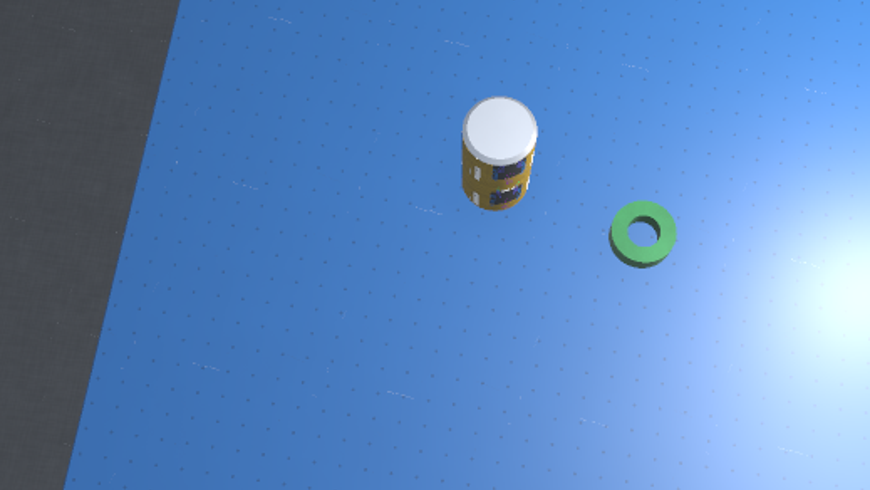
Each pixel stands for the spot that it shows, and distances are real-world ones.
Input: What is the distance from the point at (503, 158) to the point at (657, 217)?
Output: 185 mm
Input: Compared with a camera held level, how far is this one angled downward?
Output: 71°
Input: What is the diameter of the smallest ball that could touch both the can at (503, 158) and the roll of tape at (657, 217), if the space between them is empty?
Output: 89 mm
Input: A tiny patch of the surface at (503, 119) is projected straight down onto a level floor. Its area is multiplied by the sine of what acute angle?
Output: 90°
